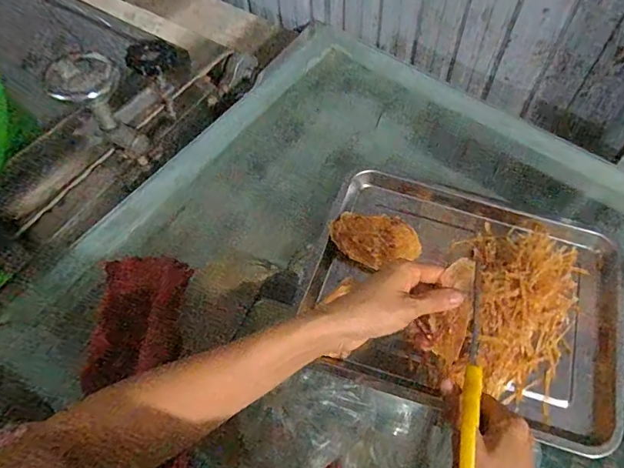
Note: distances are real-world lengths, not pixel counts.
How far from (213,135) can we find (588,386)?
1.994 ft

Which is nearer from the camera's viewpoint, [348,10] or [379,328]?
[379,328]

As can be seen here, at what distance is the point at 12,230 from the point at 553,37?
878mm

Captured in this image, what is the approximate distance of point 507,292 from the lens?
1.519 feet

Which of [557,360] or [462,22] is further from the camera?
[462,22]

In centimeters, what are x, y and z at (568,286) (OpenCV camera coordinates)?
(31.8, 6.6, 49.1)

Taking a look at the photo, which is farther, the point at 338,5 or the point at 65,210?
the point at 338,5

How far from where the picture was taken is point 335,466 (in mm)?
1109

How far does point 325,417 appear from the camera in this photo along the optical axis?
92.8 centimetres

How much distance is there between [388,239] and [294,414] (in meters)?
0.554

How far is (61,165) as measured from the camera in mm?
635

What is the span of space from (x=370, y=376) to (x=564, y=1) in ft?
2.191

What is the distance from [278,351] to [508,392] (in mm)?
291

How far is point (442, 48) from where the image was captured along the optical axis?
86.1 centimetres

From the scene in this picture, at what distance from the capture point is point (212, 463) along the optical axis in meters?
0.902

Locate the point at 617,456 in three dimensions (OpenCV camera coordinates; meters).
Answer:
(0.631, 0.461, 0.800)

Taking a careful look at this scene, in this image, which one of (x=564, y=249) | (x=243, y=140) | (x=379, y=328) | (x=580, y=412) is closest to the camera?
(x=379, y=328)

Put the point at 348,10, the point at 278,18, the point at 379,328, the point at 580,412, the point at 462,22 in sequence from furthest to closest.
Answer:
the point at 278,18 → the point at 348,10 → the point at 462,22 → the point at 580,412 → the point at 379,328

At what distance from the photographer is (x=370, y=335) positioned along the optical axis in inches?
14.54

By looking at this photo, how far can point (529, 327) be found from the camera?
45.9cm

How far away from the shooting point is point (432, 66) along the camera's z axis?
902mm

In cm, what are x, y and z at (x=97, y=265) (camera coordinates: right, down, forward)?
(-25.8, 4.0, 58.6)

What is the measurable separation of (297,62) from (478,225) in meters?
0.413
